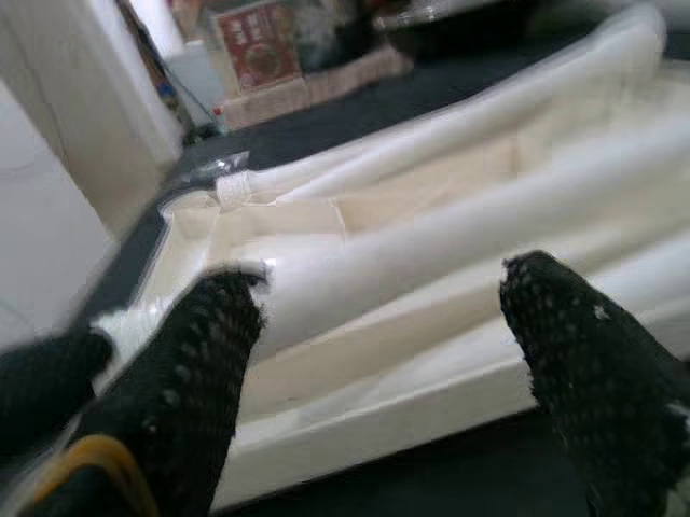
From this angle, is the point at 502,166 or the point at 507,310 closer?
the point at 507,310

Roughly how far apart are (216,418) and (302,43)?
3.813ft

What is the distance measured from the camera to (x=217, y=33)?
42.94 inches

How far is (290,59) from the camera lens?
112.0cm

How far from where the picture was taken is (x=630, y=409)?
6.2 centimetres

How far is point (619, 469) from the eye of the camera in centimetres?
6.4

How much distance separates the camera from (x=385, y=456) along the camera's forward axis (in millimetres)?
197

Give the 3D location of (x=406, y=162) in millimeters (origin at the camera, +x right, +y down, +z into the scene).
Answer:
(57, -85, 407)

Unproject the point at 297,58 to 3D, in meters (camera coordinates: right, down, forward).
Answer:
(-0.125, -0.501, 1.118)

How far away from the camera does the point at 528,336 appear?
0.089 metres

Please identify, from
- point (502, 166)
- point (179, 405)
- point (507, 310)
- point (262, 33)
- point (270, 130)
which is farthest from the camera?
point (262, 33)

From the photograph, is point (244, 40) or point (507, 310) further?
point (244, 40)

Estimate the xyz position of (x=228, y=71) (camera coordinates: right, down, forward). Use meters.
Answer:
(-0.314, -0.483, 1.154)

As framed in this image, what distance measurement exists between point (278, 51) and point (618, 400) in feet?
3.919

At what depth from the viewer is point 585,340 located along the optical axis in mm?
71

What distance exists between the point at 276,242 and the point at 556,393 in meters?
0.341

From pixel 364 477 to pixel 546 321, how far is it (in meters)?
0.146

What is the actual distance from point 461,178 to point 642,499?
13.27 inches

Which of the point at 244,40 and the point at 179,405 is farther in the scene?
the point at 244,40

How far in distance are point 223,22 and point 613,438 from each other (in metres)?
1.223

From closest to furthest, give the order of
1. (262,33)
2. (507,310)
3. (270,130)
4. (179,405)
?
(179,405) → (507,310) → (270,130) → (262,33)

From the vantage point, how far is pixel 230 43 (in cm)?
110.0

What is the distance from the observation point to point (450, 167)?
39.9cm
